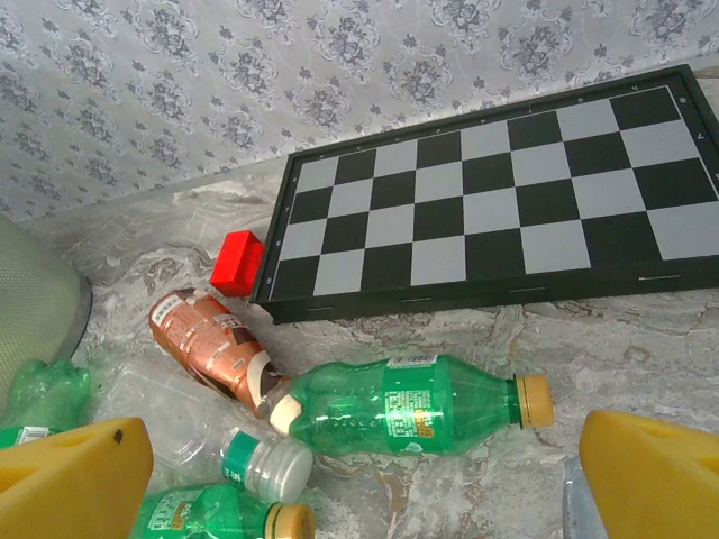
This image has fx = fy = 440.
When the checkerboard at x=585, y=182 is moved to the small red block at x=236, y=270, does it go right or left in the photo?
(A) left
(B) right
A
Quick check: is the orange-red bottle at x=193, y=326 less than 30 mm wide?
(A) No
(B) Yes
A
The small red block at x=236, y=270 is the target. Does the green bottle at x=418, y=404 need to go farther from the camera or closer to it to reach it? Choose one.
(A) closer
(B) farther
B
In image coordinates, must the checkerboard at x=585, y=182 move up or down to reach the small red block at x=236, y=270?
(A) up
(B) down
B
relative to the checkerboard at x=585, y=182, is the green bottle at x=418, y=404 left or right in the picture?
(A) left
(B) right
A
In camera terms, the target is the orange-red bottle at x=193, y=326: what left/right, up/down and forward/back move should the checkerboard at x=585, y=182 make to get there?
(A) left by 295 mm, down by 108 mm, forward by 32 mm
(B) left by 295 mm, up by 108 mm, forward by 32 mm
(C) right by 295 mm, down by 108 mm, forward by 32 mm
(D) right by 295 mm, up by 108 mm, forward by 32 mm
A
In the camera image, is the small red block at x=236, y=270 up or down from the green bottle at x=418, y=404?
(A) up
(B) down
A
